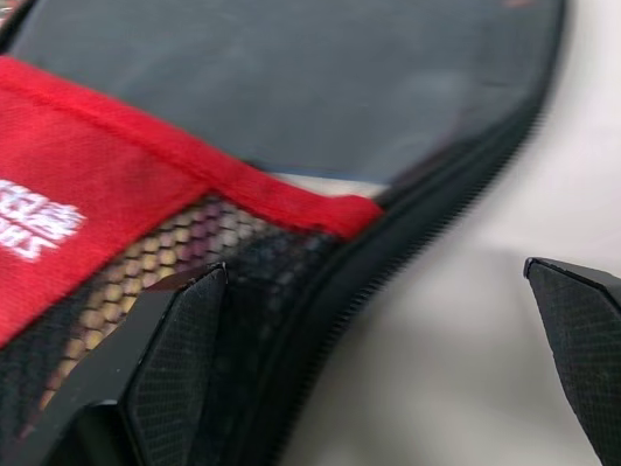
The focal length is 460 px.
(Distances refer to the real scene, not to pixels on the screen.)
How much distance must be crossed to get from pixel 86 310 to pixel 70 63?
10.0cm

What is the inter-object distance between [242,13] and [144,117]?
0.057 m

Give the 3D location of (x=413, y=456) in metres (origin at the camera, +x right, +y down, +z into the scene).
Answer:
(0.023, 0.050, 0.101)

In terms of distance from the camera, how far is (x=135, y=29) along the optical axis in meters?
0.166

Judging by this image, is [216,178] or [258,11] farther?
[258,11]

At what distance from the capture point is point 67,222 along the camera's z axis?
0.382ft

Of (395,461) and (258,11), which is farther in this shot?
(258,11)

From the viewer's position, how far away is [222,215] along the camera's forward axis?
115mm

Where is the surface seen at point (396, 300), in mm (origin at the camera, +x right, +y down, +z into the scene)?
(22, 17, 116)

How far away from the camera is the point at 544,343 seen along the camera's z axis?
0.345ft

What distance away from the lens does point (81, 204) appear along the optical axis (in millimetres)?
119

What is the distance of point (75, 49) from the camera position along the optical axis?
16.5 centimetres

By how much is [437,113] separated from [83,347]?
0.357 ft

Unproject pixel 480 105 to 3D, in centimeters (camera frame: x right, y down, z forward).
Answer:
(4.9, -3.7, 13.1)

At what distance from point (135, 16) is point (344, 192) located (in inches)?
4.31

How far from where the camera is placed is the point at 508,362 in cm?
10.5

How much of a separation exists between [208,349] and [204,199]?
43 mm

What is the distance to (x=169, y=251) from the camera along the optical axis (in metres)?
0.110

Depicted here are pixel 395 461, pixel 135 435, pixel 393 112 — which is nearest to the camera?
pixel 135 435

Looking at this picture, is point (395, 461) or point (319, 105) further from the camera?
point (319, 105)

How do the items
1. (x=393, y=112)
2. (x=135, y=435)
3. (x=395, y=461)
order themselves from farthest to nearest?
(x=393, y=112), (x=395, y=461), (x=135, y=435)

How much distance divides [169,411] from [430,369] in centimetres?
6.3

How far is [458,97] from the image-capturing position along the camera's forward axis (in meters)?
0.133
